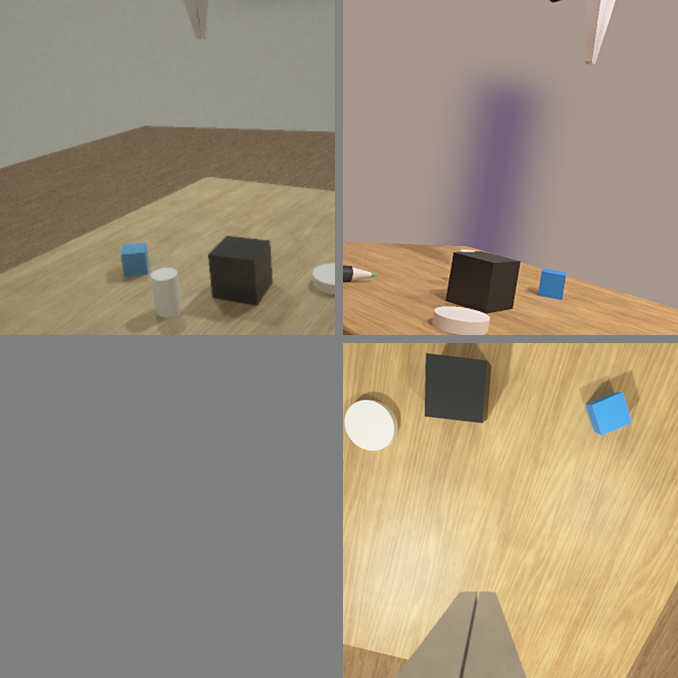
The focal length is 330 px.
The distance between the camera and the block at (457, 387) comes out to 0.308 m.
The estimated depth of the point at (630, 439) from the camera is 0.375 m.
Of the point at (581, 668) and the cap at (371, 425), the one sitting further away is the point at (581, 668).
